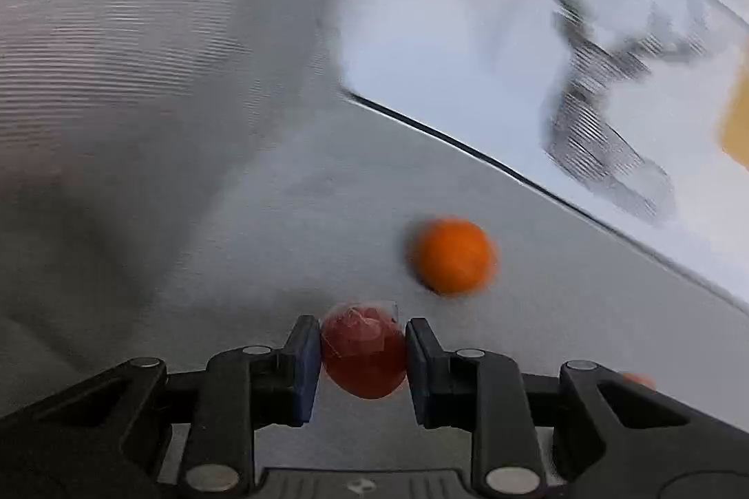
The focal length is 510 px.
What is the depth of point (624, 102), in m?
0.346
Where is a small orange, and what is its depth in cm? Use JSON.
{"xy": [454, 257], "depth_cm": 22.9}
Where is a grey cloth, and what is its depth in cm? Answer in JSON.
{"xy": [244, 228], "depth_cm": 22.7}
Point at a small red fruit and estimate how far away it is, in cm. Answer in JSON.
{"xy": [362, 355], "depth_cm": 14.0}
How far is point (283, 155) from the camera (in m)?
0.252
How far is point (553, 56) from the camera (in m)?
0.345
